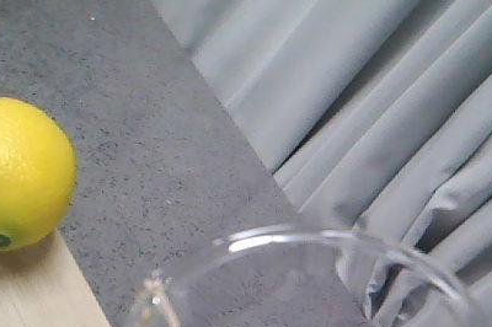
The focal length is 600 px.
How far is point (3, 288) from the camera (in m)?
0.303
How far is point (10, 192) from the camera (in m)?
0.275
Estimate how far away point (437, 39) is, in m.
0.563
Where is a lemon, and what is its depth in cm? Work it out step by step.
Location: (3, 164)
Edge pixels: (4, 97), (4, 250)
Span in the image = 250 - 97 = 153 px
True span ~ 7.6 cm
Depth = focal length * true span / span in the image = 600 * 7.6 / 153 = 29.8 cm
